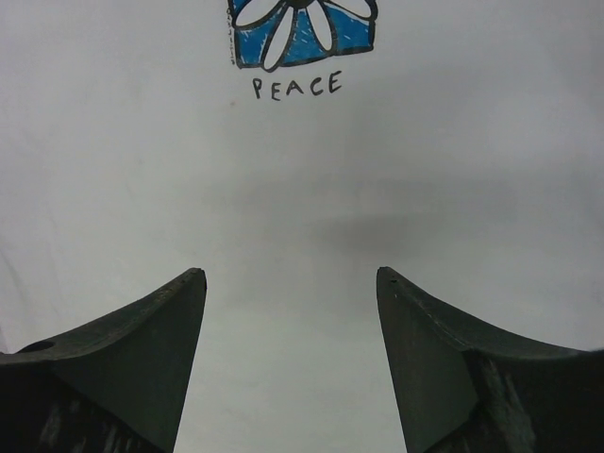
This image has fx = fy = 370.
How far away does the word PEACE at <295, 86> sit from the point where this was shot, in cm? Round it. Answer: It's about 19 centimetres away.
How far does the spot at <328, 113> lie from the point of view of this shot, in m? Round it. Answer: I'd estimate 0.19 metres.
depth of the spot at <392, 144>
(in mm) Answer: The depth is 181 millimetres.
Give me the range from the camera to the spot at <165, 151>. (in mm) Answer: 230 millimetres or so.
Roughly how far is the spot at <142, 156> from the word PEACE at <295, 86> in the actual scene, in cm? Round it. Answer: Approximately 11 centimetres.
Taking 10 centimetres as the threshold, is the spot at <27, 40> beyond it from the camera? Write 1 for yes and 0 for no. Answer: 1
